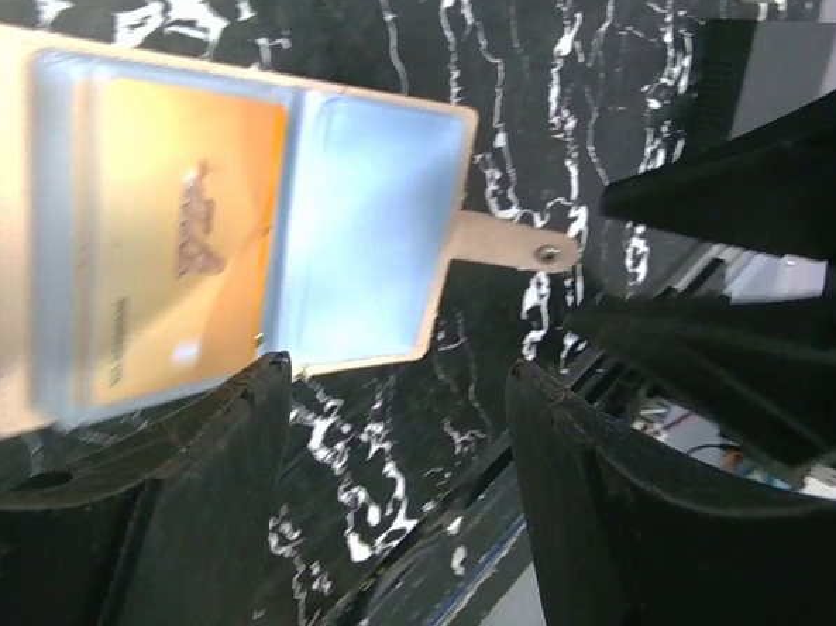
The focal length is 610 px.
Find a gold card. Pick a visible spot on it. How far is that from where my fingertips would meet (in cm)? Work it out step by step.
Where the fingertips would meet: at (395, 366), depth ≈ 14.9 cm
Gold card: at (185, 160), depth ≈ 16.2 cm
Forward = object depth - fingertip depth = 16.2 - 14.9 = 1.3 cm
Right of the fingertips ≈ -5.6 cm
Down from the fingertips ≈ -5.3 cm
Straight-line distance = √(forward² + right² + down²) = √(1.3² + (-5.6)² + (-5.3)²) = 7.8 cm
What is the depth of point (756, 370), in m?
0.171
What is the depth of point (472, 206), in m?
0.274
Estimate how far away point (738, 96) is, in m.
0.372
